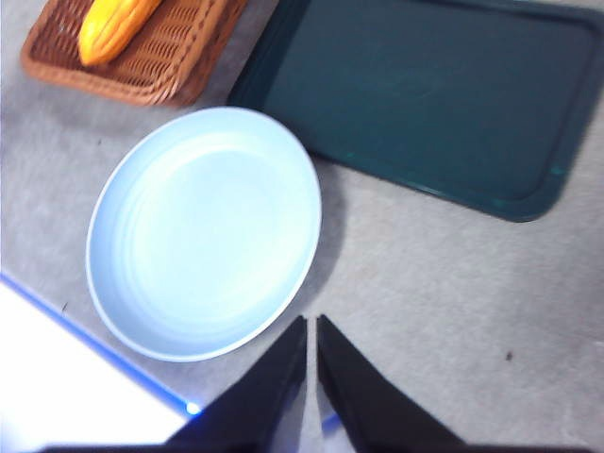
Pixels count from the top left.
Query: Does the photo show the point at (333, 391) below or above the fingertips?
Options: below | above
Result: below
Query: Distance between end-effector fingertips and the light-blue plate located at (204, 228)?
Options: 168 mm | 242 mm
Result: 242 mm
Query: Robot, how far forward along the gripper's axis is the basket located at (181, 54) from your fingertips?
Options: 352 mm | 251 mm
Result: 251 mm
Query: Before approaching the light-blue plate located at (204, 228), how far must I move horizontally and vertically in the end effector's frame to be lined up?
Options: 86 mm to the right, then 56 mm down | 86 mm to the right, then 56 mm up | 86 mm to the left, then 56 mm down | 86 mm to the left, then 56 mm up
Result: 86 mm to the left, then 56 mm down
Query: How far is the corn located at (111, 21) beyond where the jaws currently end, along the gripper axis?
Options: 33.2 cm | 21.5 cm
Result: 33.2 cm
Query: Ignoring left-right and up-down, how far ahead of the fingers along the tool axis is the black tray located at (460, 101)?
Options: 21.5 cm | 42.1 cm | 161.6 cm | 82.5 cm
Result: 21.5 cm
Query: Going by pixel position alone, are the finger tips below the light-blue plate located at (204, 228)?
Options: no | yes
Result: yes
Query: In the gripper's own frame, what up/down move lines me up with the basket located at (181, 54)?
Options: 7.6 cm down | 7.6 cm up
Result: 7.6 cm up
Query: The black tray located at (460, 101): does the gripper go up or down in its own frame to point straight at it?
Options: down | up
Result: up
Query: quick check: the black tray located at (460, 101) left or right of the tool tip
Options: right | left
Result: right
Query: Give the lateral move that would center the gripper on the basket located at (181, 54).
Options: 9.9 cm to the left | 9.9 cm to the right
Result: 9.9 cm to the left
